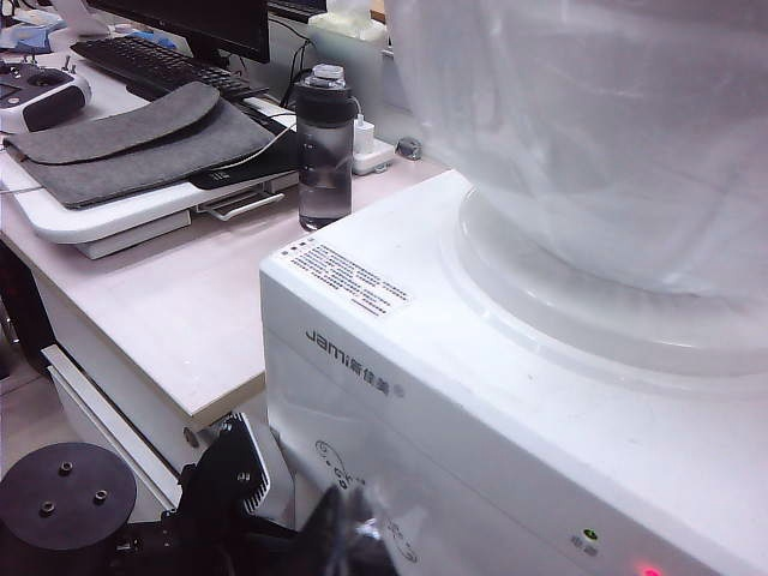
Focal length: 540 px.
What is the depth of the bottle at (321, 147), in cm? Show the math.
Actual size ≈ 6.5 cm
Opposite edges: (299, 148), (352, 146)
Size in the image = √((352 - 299)² + (148 - 146)²) = 53 px
Depth = focal length · actual size / size in the image = 540 · 6.5 / 53 = 66.2 cm
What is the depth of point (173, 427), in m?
0.539
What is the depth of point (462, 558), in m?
0.266
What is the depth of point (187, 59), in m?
1.016
